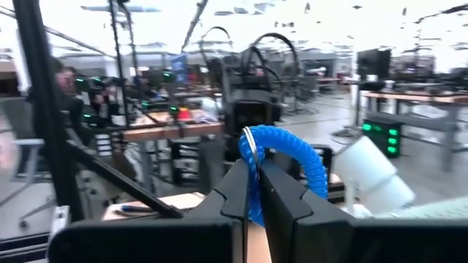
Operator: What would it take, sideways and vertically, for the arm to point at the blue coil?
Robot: right 0.3 in and up 0.6 in
